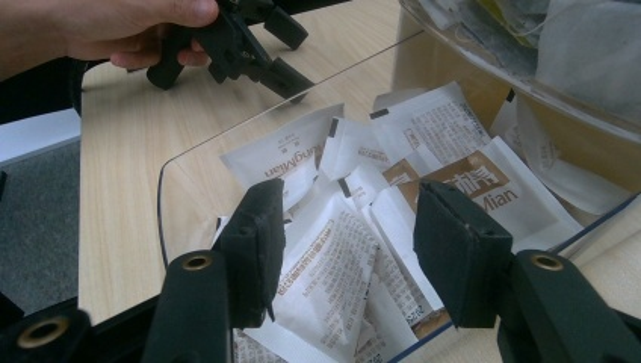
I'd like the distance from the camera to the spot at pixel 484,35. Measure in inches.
4.2
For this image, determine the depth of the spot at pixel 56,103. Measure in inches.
43.3
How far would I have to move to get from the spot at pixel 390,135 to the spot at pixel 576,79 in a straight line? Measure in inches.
3.2
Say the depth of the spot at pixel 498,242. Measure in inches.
2.6
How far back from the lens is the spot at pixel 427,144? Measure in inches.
6.1
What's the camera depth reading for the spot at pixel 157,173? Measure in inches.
9.1
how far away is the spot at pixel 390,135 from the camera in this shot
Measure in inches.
6.4
